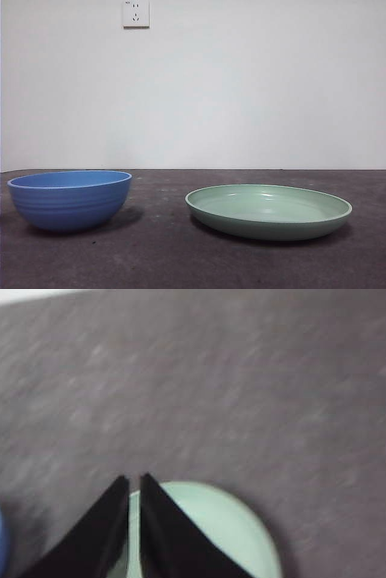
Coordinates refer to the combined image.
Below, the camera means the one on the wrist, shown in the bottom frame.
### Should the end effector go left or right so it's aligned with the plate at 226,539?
Right.

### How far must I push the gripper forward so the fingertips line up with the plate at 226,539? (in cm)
22.7 centimeters.

